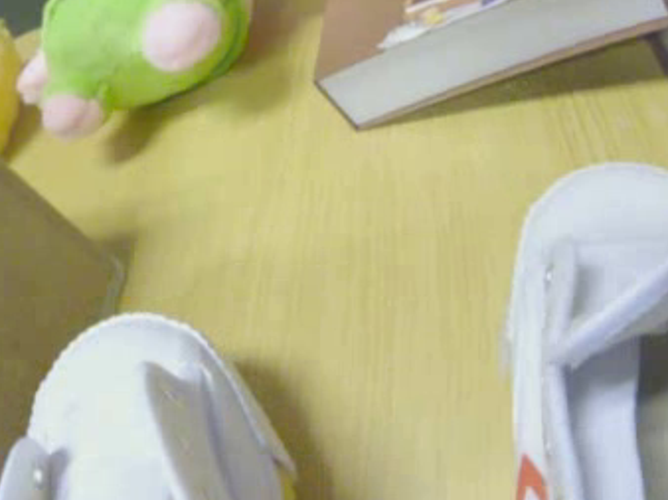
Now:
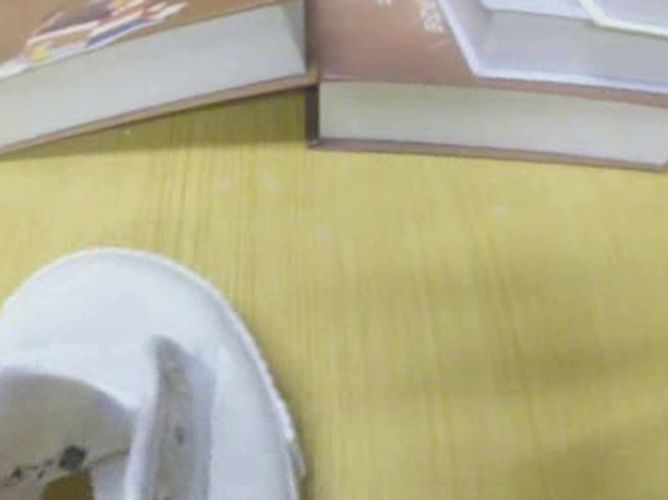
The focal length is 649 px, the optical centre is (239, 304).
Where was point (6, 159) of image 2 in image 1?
[400, 121]
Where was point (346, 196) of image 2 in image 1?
out of view
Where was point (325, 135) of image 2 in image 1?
out of view
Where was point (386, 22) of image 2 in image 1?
out of view
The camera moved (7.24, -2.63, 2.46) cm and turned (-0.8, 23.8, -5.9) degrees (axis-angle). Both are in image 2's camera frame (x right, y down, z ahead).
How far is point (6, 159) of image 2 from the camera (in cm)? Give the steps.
In image 1: (400, 121)
Lens distortion: too large to triangulate
Depth by eye ≈ 28.6 cm
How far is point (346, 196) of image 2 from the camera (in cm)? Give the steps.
In image 1: out of view, so can't triangulate
Depth by eye ≈ 25.2 cm
